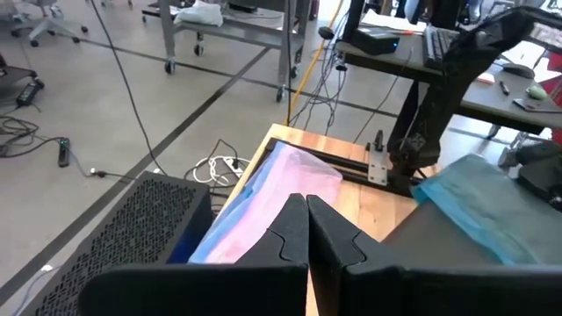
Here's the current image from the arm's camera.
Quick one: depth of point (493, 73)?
115.7 centimeters

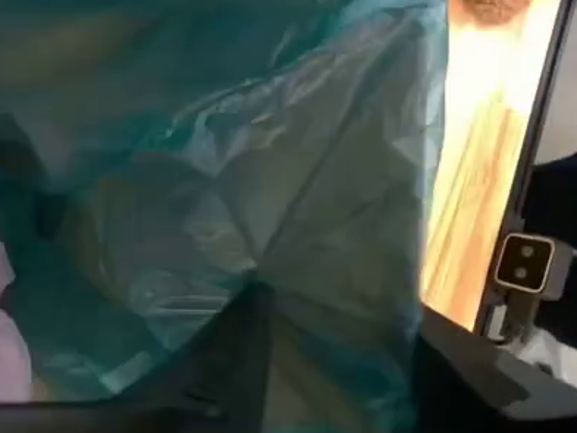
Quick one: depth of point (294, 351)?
9.0 centimeters

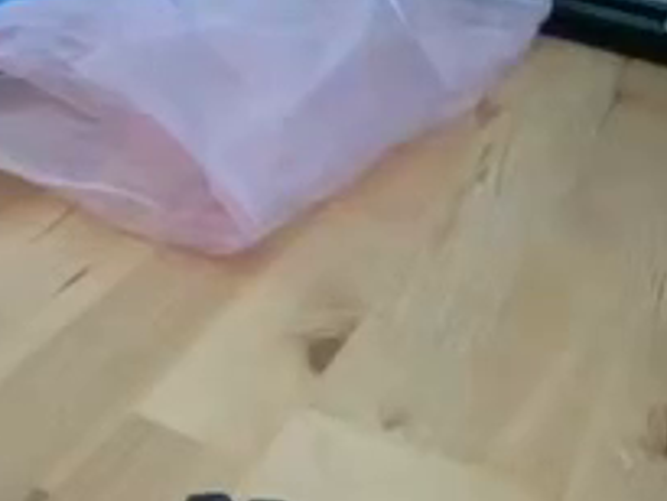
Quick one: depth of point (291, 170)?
45.8 centimeters

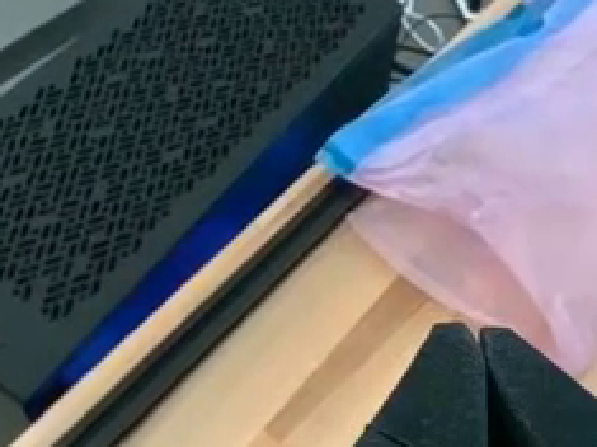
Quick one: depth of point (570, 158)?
52.7 centimeters

